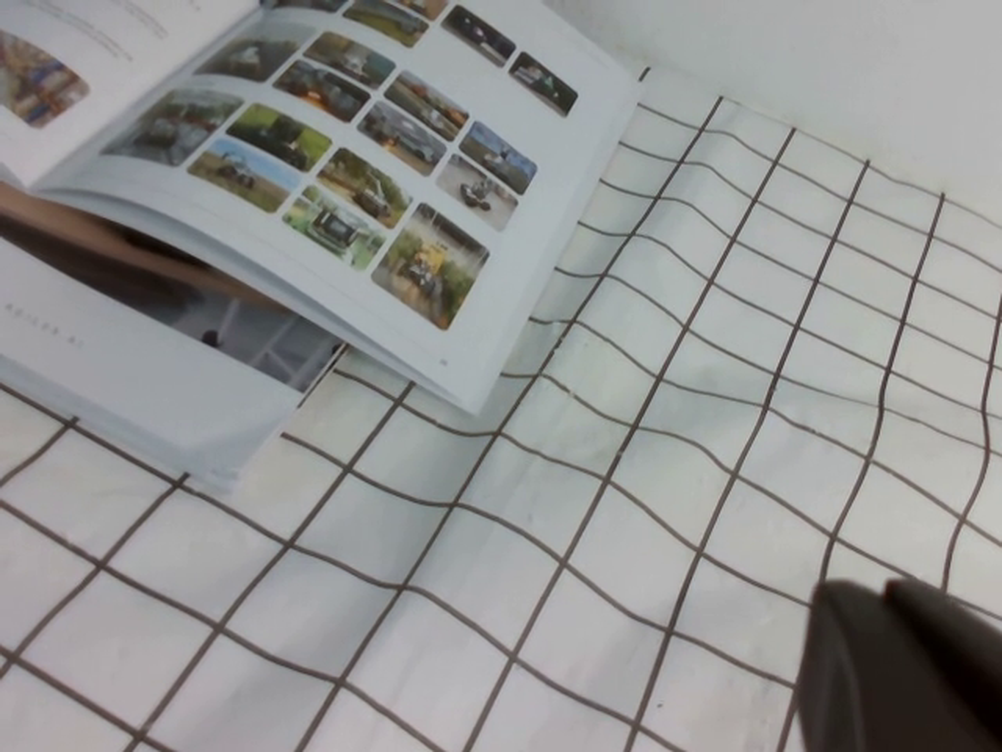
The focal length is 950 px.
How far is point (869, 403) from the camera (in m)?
0.436
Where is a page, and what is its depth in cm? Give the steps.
Location: (395, 160)
Edges: (211, 56), (568, 239)
Apparent size = sqrt((568 - 211)^2 + (239 - 56)^2) = 401 px
Physical size ≈ 18.8 cm
Distance = focal length * physical size / apparent size = 950 * 18.8 / 401 = 44.5 cm
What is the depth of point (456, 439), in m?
0.378
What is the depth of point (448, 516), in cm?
35.4
